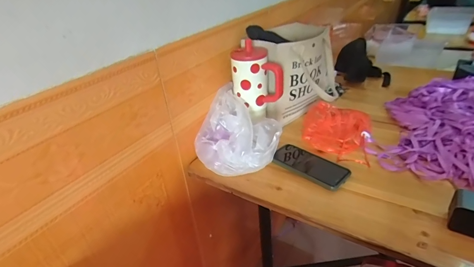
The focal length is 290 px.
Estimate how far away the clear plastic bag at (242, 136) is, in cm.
65.1
